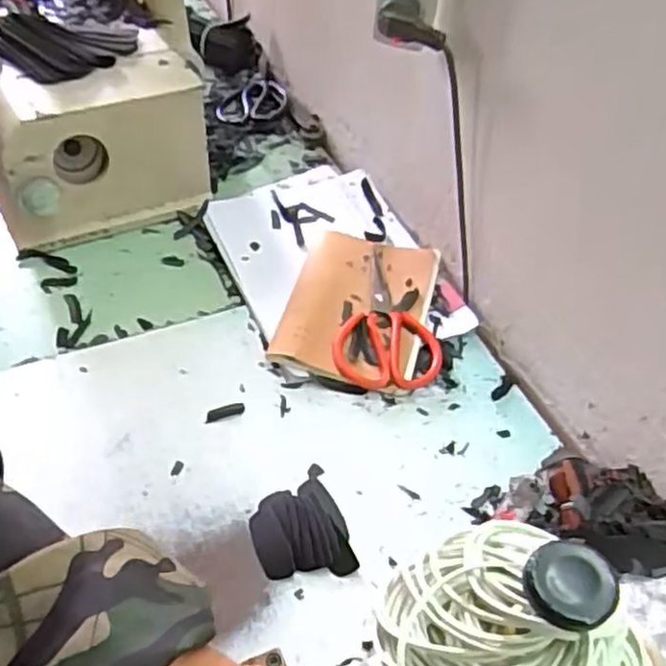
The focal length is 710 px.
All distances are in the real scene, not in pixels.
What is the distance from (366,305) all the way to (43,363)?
326mm

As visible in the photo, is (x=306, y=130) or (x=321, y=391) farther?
(x=306, y=130)

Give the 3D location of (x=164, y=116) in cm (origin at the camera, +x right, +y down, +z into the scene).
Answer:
(-18.1, -22.5, 80.6)

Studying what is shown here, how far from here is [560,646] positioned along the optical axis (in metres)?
0.175

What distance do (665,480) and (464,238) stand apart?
1.049ft

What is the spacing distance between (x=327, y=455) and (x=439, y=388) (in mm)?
137

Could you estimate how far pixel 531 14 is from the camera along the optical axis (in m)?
0.597

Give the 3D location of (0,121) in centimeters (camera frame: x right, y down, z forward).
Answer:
(-33.4, -20.6, 75.2)

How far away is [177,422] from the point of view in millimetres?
654

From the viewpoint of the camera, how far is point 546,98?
24.88 inches

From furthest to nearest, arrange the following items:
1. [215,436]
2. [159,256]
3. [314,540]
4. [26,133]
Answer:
[159,256] > [26,133] > [215,436] > [314,540]

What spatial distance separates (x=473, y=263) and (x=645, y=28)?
27.6 centimetres

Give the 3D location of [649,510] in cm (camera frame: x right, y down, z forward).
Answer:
(25.7, 14.5, 56.9)

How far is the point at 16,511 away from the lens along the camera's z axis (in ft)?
1.052

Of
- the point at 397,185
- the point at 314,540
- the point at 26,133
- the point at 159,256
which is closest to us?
the point at 314,540

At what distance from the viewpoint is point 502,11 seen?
62.0 centimetres

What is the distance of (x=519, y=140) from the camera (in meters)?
0.672

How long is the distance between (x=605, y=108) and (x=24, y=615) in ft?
1.776

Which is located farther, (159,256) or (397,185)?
(397,185)

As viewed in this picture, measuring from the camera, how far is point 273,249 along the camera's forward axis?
0.833 m

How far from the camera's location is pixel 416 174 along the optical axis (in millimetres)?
908

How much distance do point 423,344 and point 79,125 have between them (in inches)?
16.29
